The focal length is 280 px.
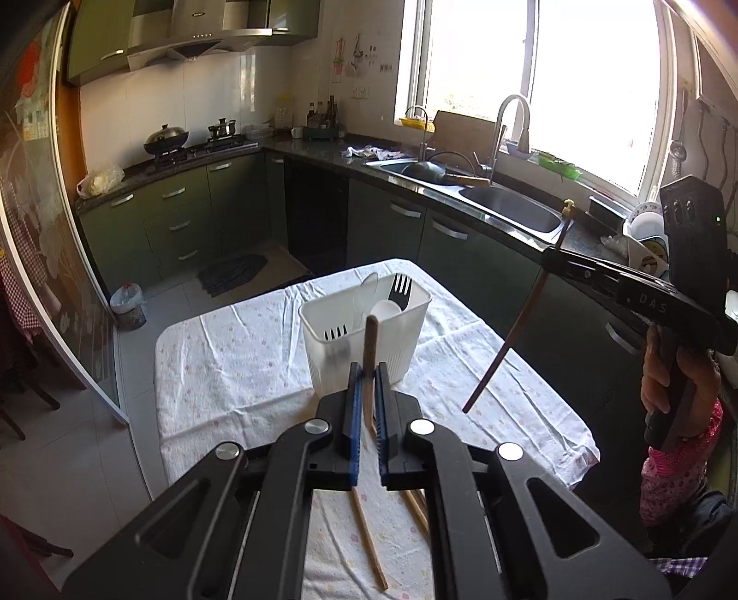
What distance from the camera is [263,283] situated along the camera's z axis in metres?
1.717

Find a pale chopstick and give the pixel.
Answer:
(369, 350)

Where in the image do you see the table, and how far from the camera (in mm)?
(221, 369), 401 mm

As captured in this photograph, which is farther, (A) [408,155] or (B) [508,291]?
(A) [408,155]

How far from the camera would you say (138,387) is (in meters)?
1.031

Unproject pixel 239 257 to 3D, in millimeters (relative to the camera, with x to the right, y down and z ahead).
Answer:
(-912, -327, 1885)

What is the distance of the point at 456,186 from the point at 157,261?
173.9 centimetres

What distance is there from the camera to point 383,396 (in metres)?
0.096

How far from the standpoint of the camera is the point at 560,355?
0.673 meters

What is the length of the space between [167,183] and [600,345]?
6.736 feet

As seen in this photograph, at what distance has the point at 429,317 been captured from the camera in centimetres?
52.5

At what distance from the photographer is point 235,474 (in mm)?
56

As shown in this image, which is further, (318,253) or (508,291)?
(318,253)

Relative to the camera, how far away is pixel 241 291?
1.638 m

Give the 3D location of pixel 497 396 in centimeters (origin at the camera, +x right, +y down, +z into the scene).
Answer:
(20.5, 14.7, 39.5)

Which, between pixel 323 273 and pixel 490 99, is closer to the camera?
pixel 490 99

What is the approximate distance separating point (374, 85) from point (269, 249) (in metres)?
1.358

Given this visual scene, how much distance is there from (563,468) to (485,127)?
4.354 ft

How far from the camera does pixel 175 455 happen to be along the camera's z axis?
0.277m
